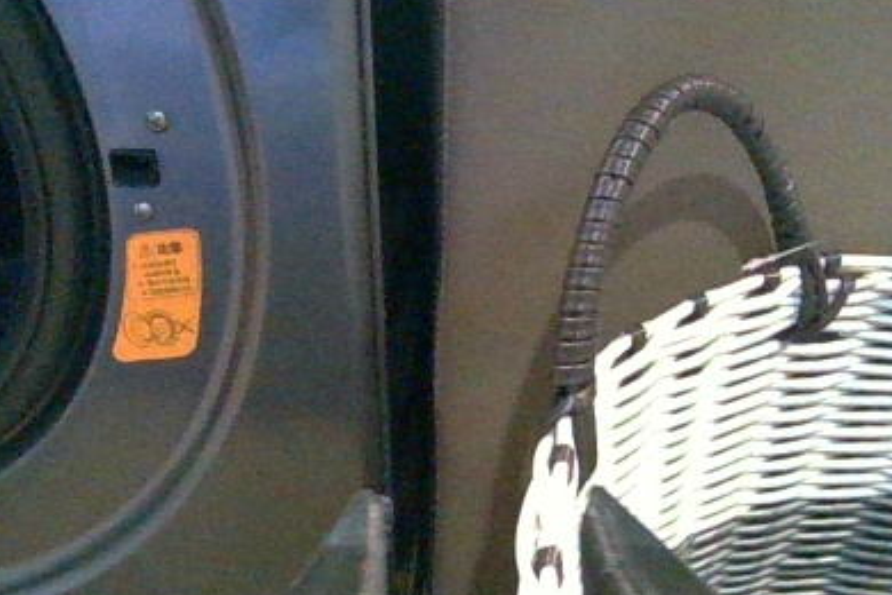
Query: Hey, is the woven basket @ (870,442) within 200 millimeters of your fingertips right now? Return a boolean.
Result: false
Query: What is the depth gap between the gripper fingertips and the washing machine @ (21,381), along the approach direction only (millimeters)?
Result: 254 millimeters
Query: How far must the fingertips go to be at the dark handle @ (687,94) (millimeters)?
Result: 207 millimeters
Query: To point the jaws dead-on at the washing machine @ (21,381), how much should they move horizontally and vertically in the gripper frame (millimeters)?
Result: left: 169 millimeters; down: 160 millimeters
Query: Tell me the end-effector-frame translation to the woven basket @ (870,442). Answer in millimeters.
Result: right: 198 millimeters; down: 174 millimeters; forward: 229 millimeters
